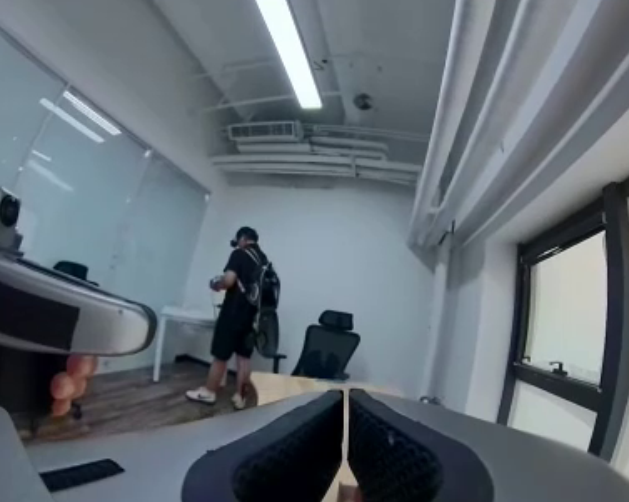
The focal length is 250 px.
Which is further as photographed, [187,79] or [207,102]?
[207,102]

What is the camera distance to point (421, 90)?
81.67 inches

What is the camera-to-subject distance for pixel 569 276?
3.096ft

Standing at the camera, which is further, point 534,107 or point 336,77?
point 336,77

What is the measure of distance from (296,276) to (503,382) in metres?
2.326

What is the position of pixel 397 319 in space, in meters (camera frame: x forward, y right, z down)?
(2.570, 0.900, 0.742)

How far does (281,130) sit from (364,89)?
1017mm

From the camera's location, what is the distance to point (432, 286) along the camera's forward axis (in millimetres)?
2562

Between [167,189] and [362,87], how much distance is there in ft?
7.893

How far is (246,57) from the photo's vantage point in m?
2.267

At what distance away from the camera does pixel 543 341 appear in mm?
1083

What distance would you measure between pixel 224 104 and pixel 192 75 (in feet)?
1.716

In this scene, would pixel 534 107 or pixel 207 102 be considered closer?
pixel 534 107

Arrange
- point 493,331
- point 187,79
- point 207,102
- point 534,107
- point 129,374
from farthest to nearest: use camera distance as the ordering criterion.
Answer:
point 207,102 → point 187,79 → point 129,374 → point 493,331 → point 534,107

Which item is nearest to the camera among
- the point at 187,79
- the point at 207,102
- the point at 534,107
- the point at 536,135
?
the point at 534,107

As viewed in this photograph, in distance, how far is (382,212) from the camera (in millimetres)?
2921

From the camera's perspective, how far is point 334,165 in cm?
286.5

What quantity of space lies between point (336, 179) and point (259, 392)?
9.099 ft

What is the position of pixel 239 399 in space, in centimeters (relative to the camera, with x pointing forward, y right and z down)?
(210.6, -72.8, 136.8)

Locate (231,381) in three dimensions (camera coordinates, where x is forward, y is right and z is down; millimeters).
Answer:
(2773, -1034, 1547)

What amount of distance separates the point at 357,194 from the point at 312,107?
123.6 centimetres

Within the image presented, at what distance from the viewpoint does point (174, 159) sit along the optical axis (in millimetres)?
2750

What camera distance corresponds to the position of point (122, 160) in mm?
2192
